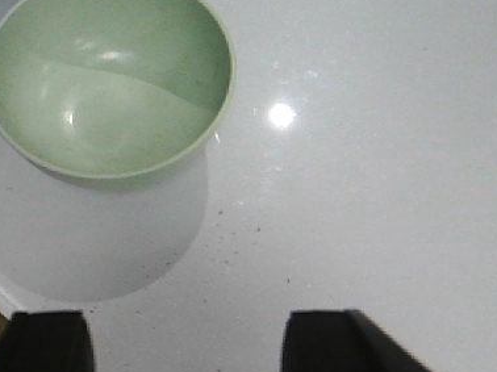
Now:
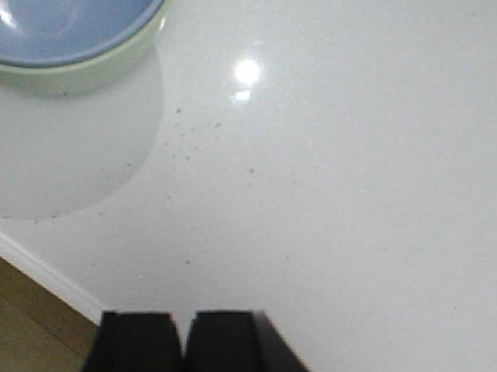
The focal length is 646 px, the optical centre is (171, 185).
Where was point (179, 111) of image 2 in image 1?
[221, 212]
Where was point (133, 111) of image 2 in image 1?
[176, 209]
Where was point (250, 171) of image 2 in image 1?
[286, 280]
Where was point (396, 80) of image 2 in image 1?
[437, 198]
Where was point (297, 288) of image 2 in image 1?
out of view
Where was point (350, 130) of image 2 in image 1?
[388, 246]
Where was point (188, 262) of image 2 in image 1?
[220, 369]
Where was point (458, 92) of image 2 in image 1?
out of view
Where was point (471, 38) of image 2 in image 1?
out of view
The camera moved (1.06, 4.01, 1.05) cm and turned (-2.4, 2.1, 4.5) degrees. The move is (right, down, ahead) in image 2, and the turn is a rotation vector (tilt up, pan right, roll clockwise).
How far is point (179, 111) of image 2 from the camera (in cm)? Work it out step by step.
In image 1: (221, 212)
Lens distortion: small
Without the rotation = (221, 212) rotated by (2.4, -2.1, -4.5) degrees = (198, 182)
Disparity in y = 182 - 111 = 71 px
Pixels from centre = 182 - 185 = -3 px
Depth = (focal length × move down - pixels from centre × move ahead) / disparity = (646 × 4.01 - (-3) × 1.05) / 71 = (2590.46 - (-3.15)) / 71 = 2593.61 / 71 = 36.5 cm
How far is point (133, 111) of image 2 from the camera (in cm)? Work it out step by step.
In image 1: (176, 209)
Lens distortion: small
Without the rotation = (176, 209) rotated by (2.4, -2.1, -4.5) degrees = (153, 182)
Disparity in y = 182 - 111 = 71 px
Pixels from centre = 182 - 185 = -3 px
Depth = (focal length × move down - pixels from centre × move ahead) / disparity = (646 × 4.01 - (-3) × 1.05) / 71 = (2590.46 - (-3.15)) / 71 = 2593.61 / 71 = 36.5 cm
